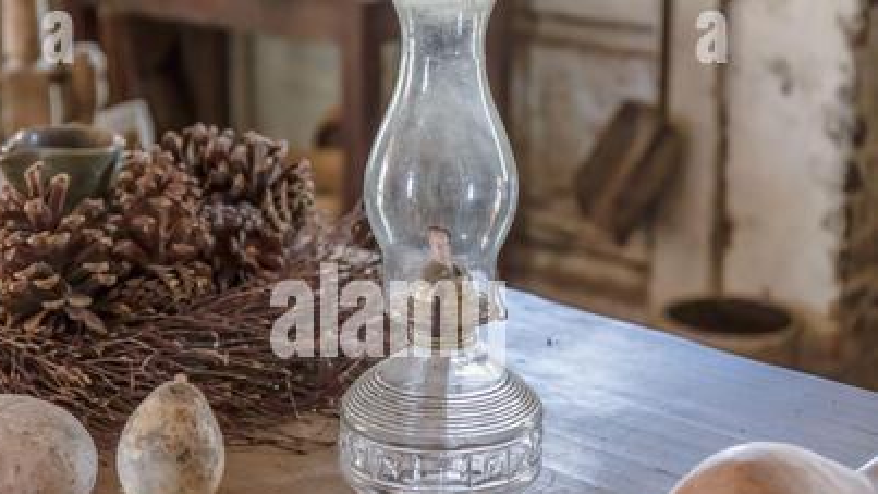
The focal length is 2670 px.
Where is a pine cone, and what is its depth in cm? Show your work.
Position in the image: (53, 257)
Edge pixels: (38, 166), (64, 329)
Apparent size = √((64 − 38)² + (329 − 166)²) = 165 px
True size ≈ 12.4 cm
Distance from the camera = focal length × true size / apparent size = 2670 × 12.4 / 165 = 200.7 cm
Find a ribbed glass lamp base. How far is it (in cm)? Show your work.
Position in the image: (441, 438)
Edge pixels: (340, 442), (541, 436)
Apparent size = √((541 − 340)² + (442 − 436)²) = 201 px
True size ≈ 13.9 cm
Distance from the camera = focal length × true size / apparent size = 2670 × 13.9 / 201 = 184.6 cm
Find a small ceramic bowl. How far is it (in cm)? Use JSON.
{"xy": [64, 157], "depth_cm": 213.0}
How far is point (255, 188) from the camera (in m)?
2.198
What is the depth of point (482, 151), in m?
1.864
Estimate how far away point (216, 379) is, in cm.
203.1
